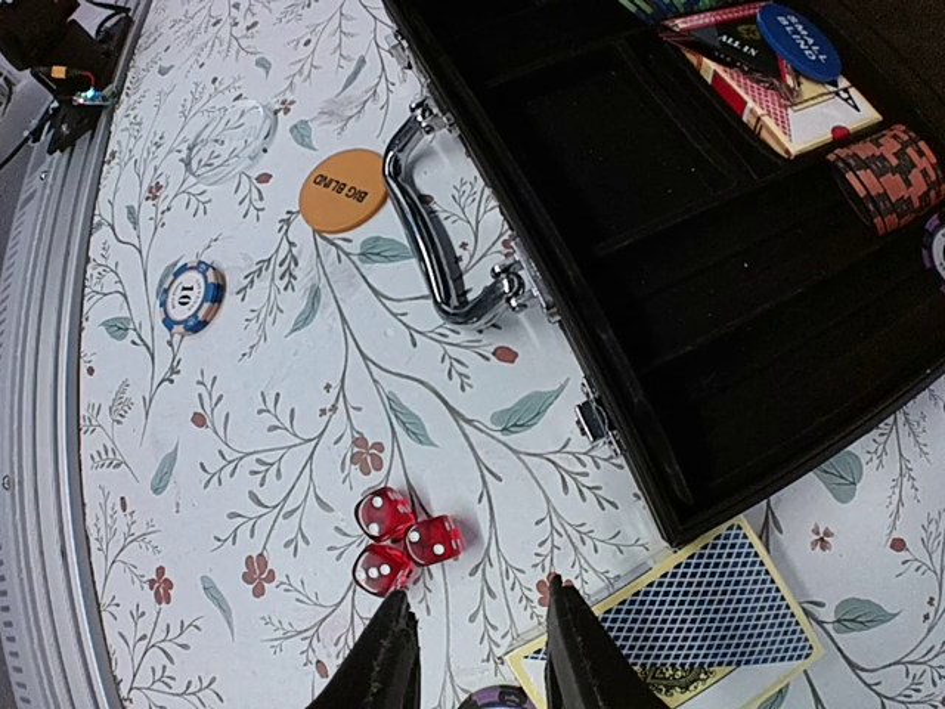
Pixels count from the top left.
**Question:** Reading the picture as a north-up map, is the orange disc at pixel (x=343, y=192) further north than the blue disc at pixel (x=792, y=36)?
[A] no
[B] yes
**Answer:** [A]

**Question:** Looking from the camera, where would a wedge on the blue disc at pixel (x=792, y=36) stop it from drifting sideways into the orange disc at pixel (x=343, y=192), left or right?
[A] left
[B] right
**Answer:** [A]

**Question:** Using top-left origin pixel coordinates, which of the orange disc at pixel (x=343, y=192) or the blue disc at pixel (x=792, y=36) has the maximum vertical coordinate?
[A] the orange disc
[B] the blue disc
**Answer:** [A]

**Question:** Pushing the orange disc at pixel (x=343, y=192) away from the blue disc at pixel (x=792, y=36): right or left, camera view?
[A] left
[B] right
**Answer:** [A]

